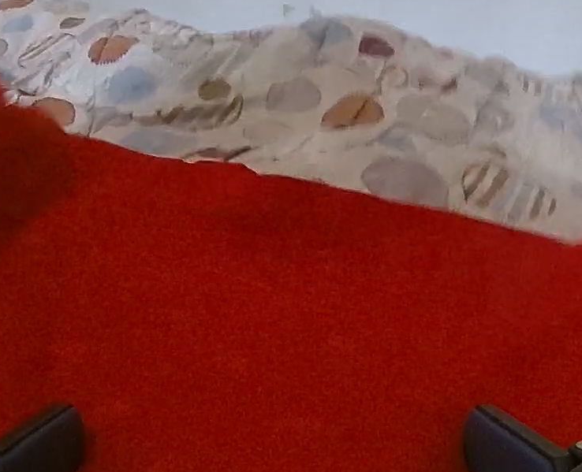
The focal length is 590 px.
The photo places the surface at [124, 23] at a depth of sixty-nine centimetres.
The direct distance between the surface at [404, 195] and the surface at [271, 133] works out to fifteen centimetres.
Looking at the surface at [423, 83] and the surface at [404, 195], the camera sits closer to the surface at [404, 195].
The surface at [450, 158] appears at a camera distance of forty-seven centimetres.
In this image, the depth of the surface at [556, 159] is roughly fifty centimetres.
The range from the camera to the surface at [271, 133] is fifty-one centimetres.
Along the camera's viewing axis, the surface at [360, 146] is forty-seven centimetres out.
